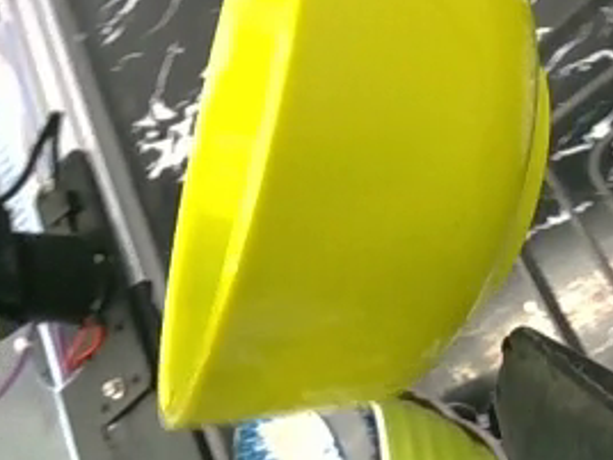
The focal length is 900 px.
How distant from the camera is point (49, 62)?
71.2 cm

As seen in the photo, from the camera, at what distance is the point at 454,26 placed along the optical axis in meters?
0.128

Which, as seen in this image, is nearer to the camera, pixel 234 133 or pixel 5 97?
pixel 234 133

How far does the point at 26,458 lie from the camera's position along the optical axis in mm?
685

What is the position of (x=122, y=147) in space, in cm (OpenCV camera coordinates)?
(-13.3, -5.9, 64.0)

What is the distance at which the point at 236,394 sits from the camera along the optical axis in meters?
0.136

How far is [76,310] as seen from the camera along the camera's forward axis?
1.974 feet

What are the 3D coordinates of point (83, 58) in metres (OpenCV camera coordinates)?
(-0.175, -0.134, 0.691)

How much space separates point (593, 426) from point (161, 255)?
0.501 metres

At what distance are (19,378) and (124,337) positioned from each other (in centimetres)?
15.3

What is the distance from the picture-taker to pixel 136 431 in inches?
23.23

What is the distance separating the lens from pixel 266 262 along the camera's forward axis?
0.119 metres

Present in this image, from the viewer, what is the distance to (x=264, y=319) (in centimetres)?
12.5

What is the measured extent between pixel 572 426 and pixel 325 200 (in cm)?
4.3

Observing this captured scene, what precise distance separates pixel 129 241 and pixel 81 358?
93 millimetres

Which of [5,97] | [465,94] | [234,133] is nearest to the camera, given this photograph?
[465,94]

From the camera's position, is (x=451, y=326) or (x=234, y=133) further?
(x=234, y=133)

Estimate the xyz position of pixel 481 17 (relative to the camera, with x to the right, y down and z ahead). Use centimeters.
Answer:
(2.5, -3.1, 13.2)

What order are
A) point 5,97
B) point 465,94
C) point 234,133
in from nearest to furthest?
point 465,94 < point 234,133 < point 5,97

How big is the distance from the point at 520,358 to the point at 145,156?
0.505m

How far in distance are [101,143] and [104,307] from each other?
0.400 feet

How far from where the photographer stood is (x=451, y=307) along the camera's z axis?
141mm
